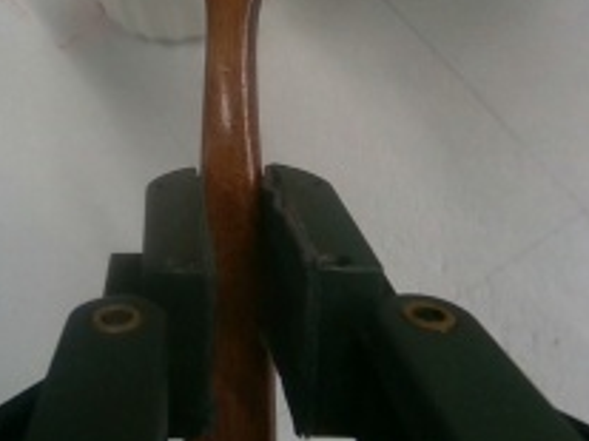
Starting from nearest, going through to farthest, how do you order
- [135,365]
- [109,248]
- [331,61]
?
[135,365]
[109,248]
[331,61]

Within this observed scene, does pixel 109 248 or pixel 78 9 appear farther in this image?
pixel 78 9

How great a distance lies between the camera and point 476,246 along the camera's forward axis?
0.205 meters

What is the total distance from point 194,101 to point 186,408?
0.153 meters

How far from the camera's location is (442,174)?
21.1cm

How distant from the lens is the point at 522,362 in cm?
19.6

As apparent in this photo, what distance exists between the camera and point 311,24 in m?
0.224

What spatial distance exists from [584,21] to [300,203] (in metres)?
0.183

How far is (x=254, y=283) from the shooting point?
0.306 ft

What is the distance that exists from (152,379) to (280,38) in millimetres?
181

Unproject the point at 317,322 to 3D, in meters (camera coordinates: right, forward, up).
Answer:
(0.002, 0.076, -0.012)

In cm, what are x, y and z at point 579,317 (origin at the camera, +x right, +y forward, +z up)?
(8.1, 20.1, -2.8)

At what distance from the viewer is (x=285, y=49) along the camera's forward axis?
0.723 feet

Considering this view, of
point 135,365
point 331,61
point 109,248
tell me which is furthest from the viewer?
point 331,61

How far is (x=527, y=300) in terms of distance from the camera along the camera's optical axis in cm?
20.1

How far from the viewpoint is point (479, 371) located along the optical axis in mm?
66

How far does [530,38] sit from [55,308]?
185 mm

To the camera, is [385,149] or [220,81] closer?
[220,81]

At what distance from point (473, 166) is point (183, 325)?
0.158 metres

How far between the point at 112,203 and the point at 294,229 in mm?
131

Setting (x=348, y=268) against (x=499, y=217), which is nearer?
(x=348, y=268)

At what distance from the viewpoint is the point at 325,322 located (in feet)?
0.251

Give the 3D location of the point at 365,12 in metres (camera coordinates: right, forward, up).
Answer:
(0.025, 0.227, 0.075)
